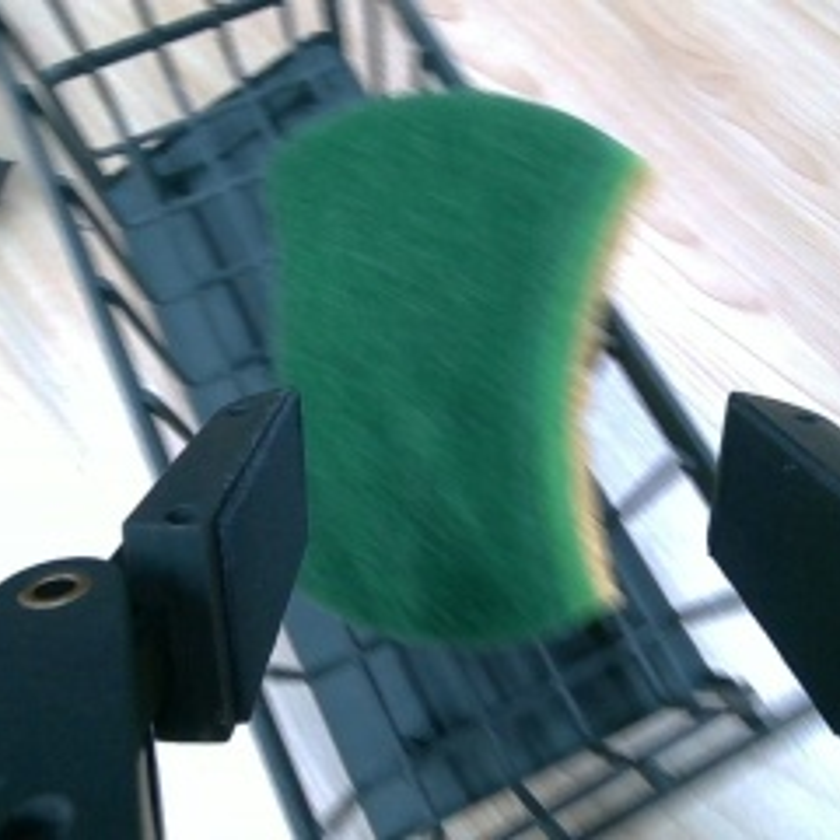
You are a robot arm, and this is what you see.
the green scouring sponge at column 449, row 197 length estimate (cm) = 9.8
camera-to-green scouring sponge at column 449, row 197 distance (cm) = 13.4
